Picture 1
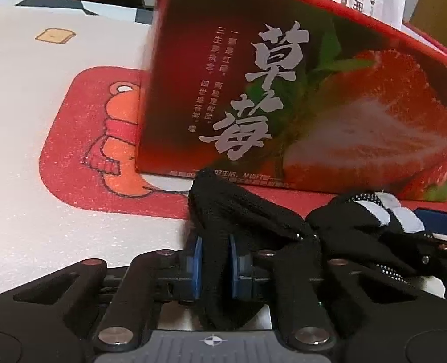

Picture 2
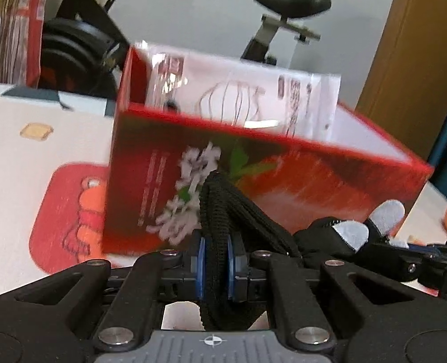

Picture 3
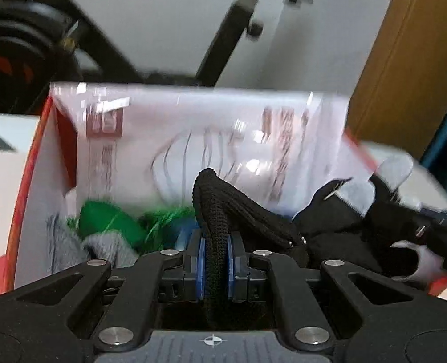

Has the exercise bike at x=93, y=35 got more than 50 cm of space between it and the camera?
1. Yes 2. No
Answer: 1
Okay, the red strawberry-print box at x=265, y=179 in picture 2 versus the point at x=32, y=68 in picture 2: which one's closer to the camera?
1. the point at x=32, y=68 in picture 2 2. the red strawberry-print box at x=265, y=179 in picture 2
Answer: 2
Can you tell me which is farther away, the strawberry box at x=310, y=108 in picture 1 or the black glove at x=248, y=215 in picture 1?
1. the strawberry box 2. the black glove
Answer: 1
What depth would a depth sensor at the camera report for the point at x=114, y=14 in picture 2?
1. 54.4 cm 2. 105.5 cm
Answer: 2
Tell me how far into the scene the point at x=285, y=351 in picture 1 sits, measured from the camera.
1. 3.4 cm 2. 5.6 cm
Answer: 2
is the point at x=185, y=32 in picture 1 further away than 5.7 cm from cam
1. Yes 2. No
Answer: 1
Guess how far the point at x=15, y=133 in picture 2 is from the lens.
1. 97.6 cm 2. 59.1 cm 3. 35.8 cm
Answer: 3
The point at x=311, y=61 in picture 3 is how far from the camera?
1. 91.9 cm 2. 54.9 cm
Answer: 1
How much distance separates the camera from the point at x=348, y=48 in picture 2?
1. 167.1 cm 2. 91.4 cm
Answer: 2
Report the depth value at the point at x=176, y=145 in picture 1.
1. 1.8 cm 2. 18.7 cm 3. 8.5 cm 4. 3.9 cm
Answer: 2
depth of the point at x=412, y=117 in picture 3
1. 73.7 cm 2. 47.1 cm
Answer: 1
